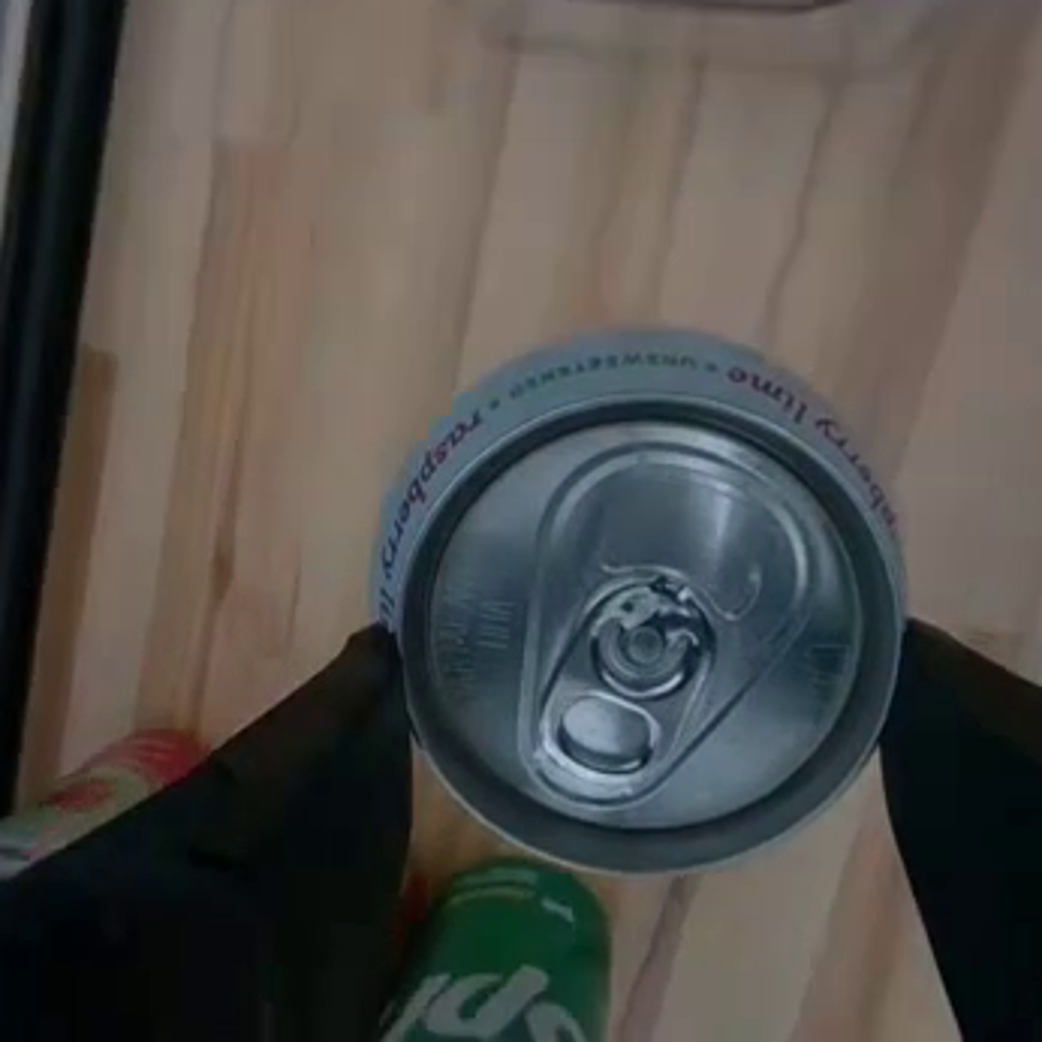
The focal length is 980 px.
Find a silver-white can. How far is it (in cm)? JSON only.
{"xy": [639, 576], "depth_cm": 10.1}
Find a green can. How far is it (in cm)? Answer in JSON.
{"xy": [507, 983], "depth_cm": 26.2}
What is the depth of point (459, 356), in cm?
31.2
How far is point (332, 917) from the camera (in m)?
0.075
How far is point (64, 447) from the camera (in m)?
0.337
